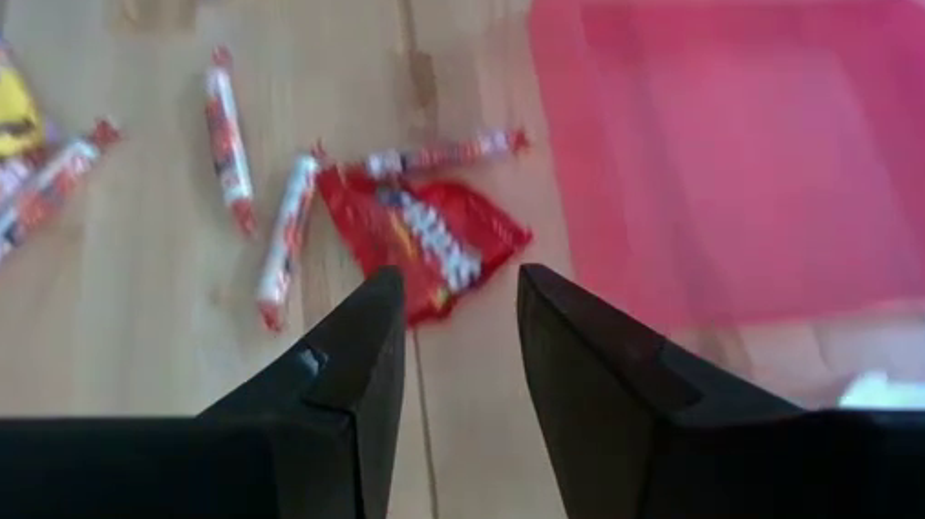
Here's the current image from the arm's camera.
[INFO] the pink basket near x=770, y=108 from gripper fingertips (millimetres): 260
